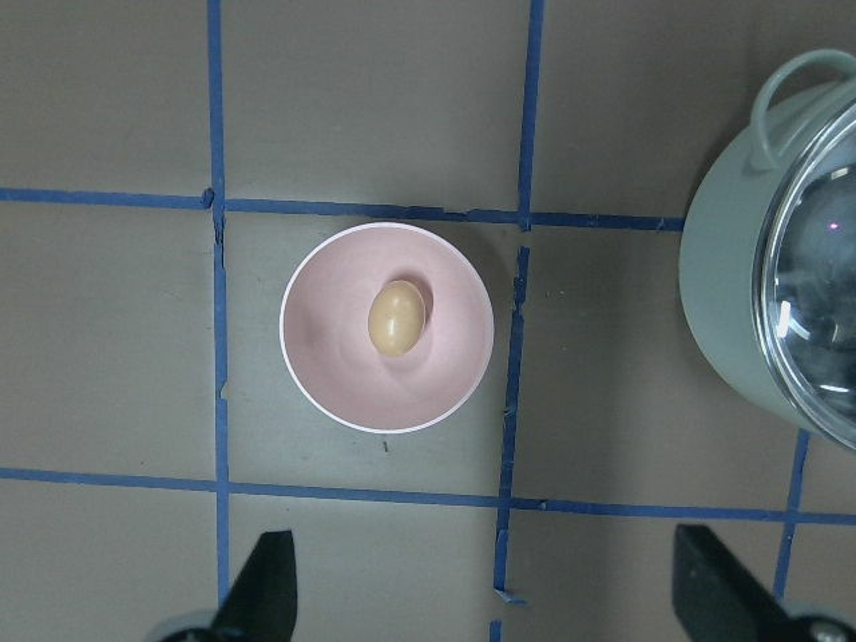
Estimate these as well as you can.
| the pot at x=768, y=244 horizontal side vs hand | right |
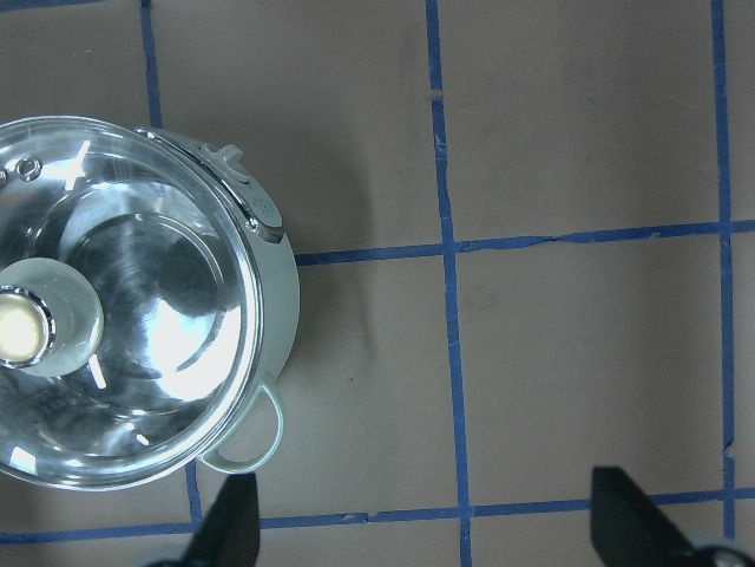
| the lid at x=100, y=200 horizontal side vs hand | left |
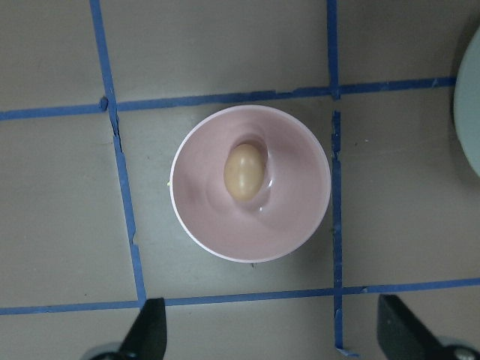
| the egg horizontal side vs hand | left |
